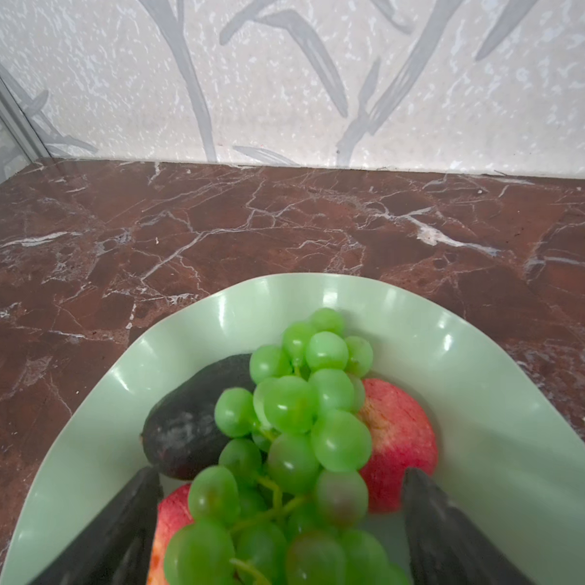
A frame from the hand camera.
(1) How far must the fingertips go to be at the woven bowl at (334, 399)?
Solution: Not found.
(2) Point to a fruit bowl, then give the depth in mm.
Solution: (478, 405), 148 mm
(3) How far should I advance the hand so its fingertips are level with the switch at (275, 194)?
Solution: No switch in this image.
